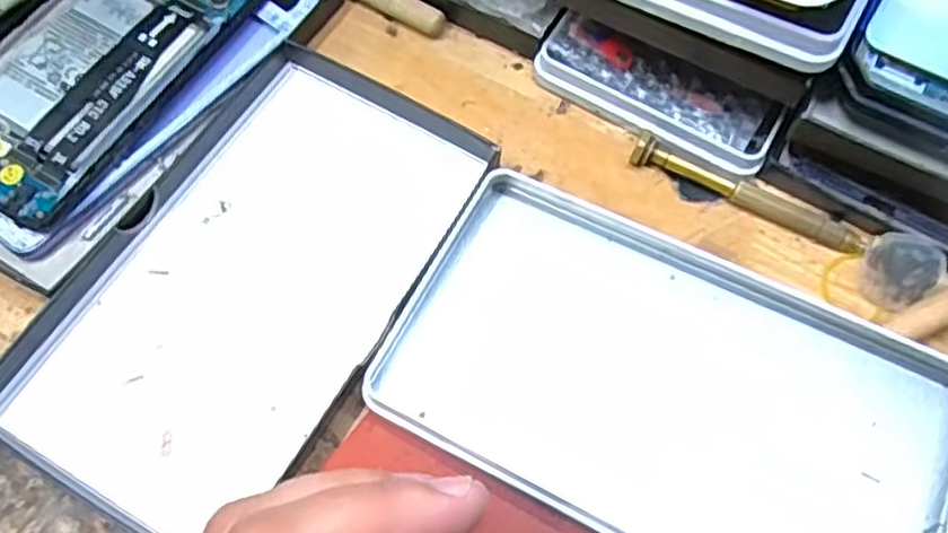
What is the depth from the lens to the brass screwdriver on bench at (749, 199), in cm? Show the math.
Edges: (634, 146), (863, 250)
Real size across the view ≈ 9.7 cm
Size in the image = √((863 - 634)² + (250 - 146)²) = 252 px
Focal length ≈ 760 px
Distance from the camera = focal length · real size / size in the image = 760 · 9.7 / 252 = 29.3 cm
